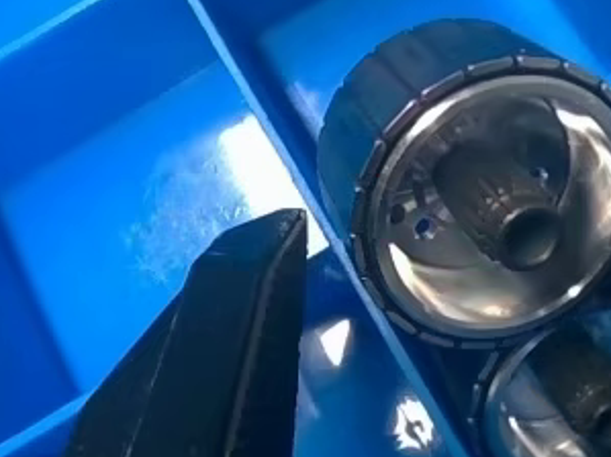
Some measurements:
Is it the case that point x=540, y=447 is closer to the camera than point x=285, y=49? (yes/no)
Yes
how far apart point x=503, y=241 and point x=540, y=447
Answer in centimetres. Roughly is fine.
4
What is the distance between the camera and point x=295, y=288 (centimetres)? Roughly is fine.
10
What's the camera's distance to point x=72, y=52 (centimetres)? Roughly is fine.
13
